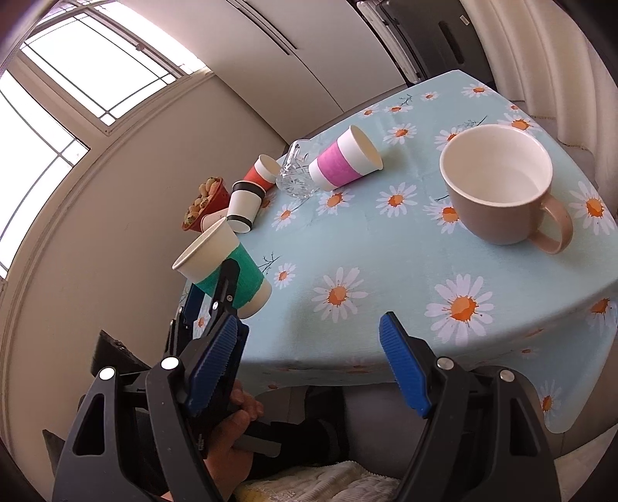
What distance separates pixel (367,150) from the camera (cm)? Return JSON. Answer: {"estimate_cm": 28.9}
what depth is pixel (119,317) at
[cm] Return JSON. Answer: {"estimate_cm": 58.7}
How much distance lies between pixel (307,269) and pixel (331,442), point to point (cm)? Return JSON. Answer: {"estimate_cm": 44.5}
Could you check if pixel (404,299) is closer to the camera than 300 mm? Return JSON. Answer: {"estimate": true}
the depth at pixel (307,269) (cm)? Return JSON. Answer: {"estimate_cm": 30.7}
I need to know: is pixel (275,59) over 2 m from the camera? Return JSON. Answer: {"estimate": false}
